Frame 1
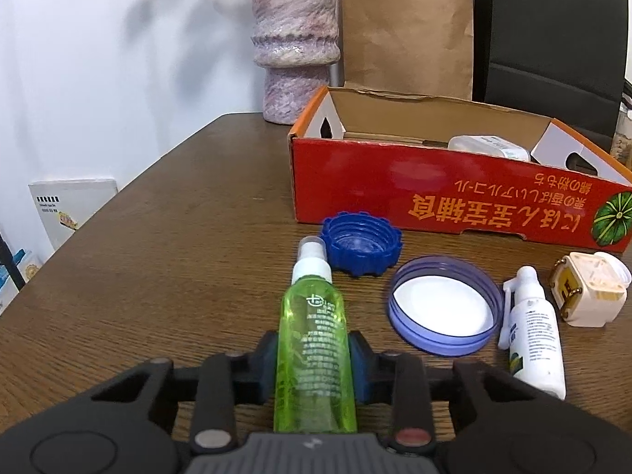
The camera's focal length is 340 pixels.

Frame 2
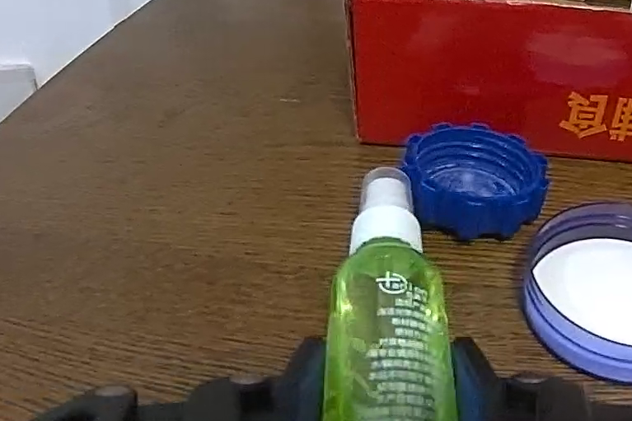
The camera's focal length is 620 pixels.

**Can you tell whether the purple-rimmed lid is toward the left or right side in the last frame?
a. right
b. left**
a.

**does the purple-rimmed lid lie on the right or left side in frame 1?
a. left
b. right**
b.

